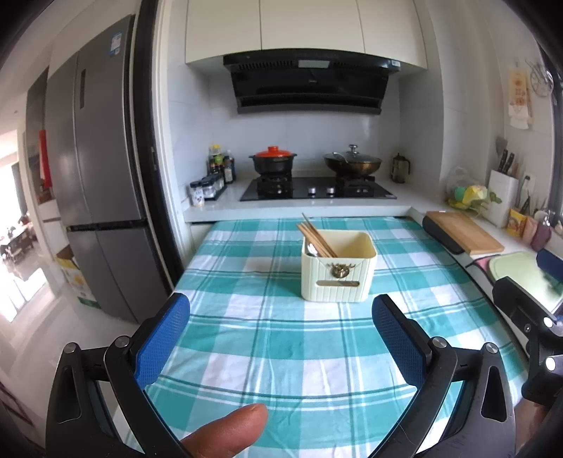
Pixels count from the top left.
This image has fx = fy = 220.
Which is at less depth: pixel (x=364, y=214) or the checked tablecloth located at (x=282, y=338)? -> the checked tablecloth located at (x=282, y=338)
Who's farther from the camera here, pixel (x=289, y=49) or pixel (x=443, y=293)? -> pixel (x=289, y=49)
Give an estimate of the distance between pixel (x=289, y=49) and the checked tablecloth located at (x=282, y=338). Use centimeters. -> about 113.5 cm
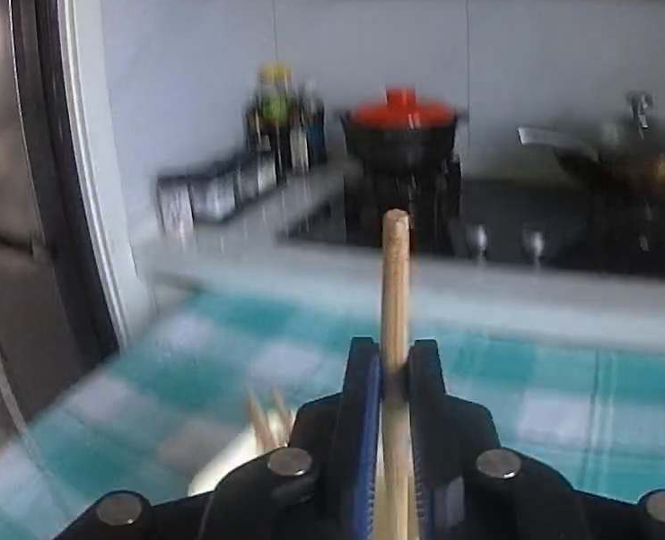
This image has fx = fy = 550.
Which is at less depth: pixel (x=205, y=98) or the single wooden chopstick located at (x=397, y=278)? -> the single wooden chopstick located at (x=397, y=278)
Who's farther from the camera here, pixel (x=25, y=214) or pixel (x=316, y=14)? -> pixel (x=316, y=14)
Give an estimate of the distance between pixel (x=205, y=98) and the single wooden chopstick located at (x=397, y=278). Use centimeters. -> about 105.9 cm
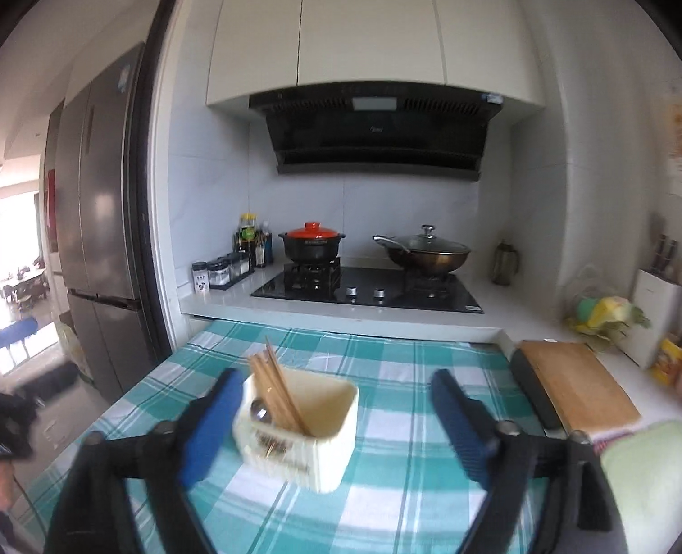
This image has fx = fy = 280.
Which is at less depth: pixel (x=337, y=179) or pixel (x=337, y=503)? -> pixel (x=337, y=503)
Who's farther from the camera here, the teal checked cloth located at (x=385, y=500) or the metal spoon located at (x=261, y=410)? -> the metal spoon
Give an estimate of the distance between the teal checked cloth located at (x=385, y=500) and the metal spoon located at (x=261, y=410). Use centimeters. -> about 23.0 cm
